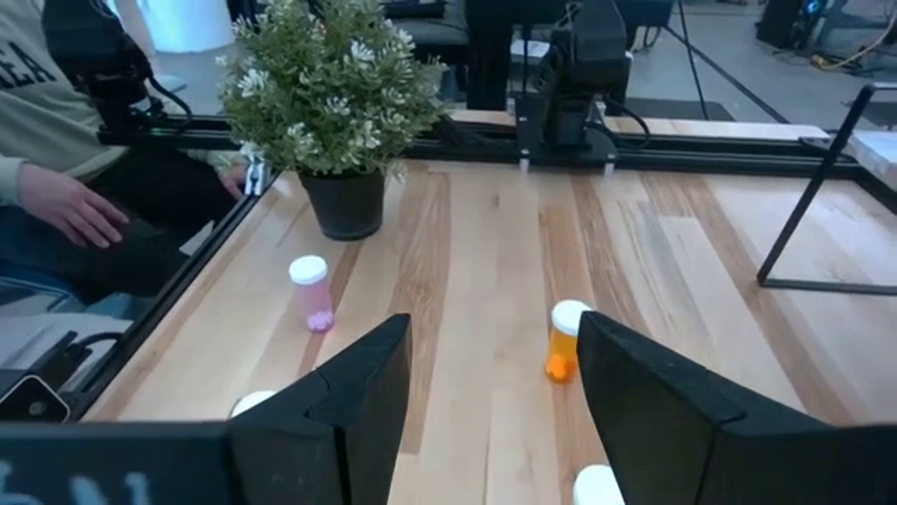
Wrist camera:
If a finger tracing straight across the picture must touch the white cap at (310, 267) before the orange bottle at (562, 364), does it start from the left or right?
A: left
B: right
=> A: left
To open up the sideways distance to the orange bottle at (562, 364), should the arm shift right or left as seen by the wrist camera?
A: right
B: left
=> B: left
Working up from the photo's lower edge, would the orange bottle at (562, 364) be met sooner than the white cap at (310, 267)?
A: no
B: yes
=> B: yes
